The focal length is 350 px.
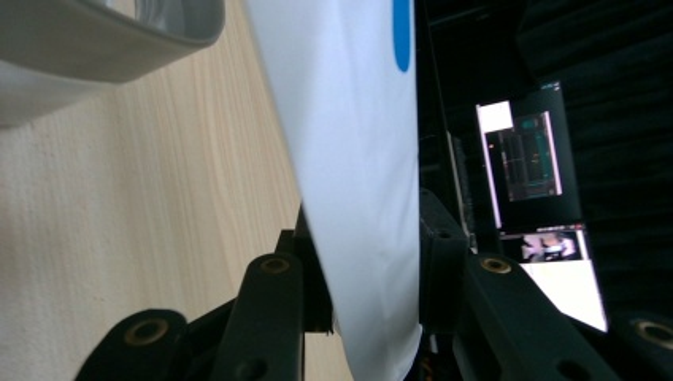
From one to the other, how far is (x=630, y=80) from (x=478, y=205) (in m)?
0.921

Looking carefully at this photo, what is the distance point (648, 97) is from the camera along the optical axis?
1625 millimetres

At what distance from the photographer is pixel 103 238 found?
17.0 centimetres

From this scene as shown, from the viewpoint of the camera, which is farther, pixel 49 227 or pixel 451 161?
pixel 451 161

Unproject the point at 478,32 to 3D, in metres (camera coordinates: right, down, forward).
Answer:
(0.708, -0.783, 1.704)

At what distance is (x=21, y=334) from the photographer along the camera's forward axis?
0.443 feet

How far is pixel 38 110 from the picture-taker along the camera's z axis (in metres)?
0.131

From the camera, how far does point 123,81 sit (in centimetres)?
11.3

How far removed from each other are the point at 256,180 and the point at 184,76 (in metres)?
0.099

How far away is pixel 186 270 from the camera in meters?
0.214

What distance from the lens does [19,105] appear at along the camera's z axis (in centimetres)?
12.0

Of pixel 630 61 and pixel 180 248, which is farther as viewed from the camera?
pixel 630 61

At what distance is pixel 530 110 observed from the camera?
1668 millimetres

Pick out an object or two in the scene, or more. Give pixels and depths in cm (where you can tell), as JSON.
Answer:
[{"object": "lit monitor", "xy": [538, 197], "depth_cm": 172.1}, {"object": "white pouch", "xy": [349, 119]}]

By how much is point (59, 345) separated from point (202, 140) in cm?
14.5

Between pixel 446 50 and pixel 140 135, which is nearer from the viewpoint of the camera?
pixel 140 135

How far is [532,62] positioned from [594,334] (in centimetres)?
207.2

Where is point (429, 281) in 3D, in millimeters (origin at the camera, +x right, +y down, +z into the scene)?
(22, 21, 80)
